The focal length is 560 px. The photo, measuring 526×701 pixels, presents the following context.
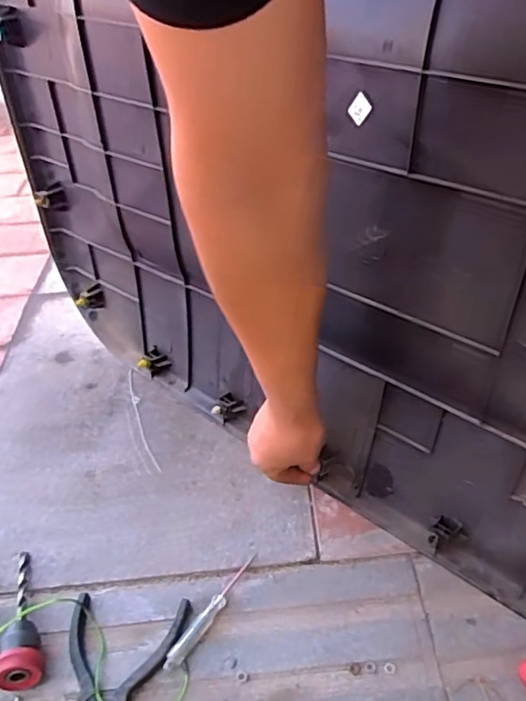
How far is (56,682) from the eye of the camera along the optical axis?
50.7 centimetres

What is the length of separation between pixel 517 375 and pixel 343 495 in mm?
268

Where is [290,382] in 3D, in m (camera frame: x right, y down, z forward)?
(0.025, 0.029, 0.483)

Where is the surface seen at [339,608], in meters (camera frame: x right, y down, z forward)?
(0.077, 0.261, 0.537)

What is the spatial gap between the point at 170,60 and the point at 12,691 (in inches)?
20.69

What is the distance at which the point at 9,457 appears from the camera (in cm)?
75.4

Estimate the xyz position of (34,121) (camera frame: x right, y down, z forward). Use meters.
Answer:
(-0.299, -0.295, 0.821)

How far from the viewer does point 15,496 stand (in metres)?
0.698

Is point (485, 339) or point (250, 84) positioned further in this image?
point (485, 339)

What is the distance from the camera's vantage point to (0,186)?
1608 mm

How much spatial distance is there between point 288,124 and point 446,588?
0.457 metres

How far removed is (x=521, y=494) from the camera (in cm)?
49.5

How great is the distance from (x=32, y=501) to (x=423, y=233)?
54.5 cm

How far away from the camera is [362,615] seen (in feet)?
1.728

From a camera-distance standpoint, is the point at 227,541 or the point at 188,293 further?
the point at 188,293

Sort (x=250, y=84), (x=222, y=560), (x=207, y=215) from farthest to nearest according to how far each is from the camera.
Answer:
(x=222, y=560), (x=207, y=215), (x=250, y=84)

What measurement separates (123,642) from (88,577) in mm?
89

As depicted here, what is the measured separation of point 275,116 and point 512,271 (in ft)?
0.727

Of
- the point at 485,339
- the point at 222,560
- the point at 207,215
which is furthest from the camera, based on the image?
the point at 222,560

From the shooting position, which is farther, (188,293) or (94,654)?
(188,293)

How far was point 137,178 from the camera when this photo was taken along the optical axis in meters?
0.701

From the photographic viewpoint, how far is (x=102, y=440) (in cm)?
75.4

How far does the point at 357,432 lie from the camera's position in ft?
2.017
